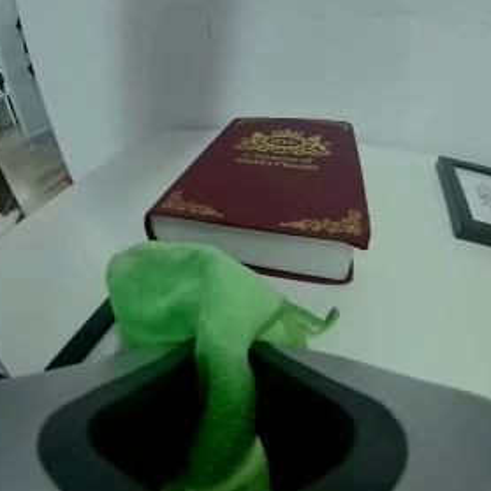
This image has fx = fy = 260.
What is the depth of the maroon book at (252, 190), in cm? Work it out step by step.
Real span ≈ 15.3 cm
Endpoints: (175, 179), (368, 208)
Span in pixels = √((368 - 175)² + (208 - 179)²) = 195 px
Depth = focal length × real span / span in pixels = 260 × 15.3 / 195 = 20.4 cm
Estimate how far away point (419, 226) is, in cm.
21.3
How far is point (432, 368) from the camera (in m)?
0.118
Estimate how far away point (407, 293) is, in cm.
16.2
